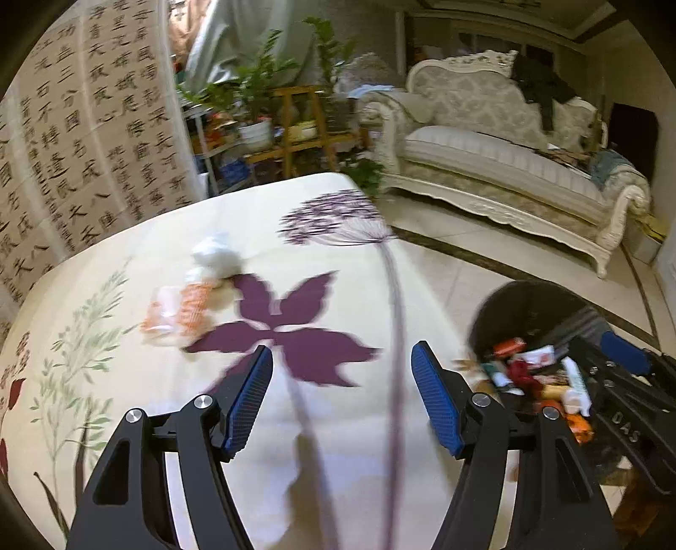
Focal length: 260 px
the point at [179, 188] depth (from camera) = 33 inches.
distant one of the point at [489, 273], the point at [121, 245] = The point at [489, 273].
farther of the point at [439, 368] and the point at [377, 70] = The point at [377, 70].
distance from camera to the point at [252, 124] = 38 inches.
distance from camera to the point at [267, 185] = 14 inches.
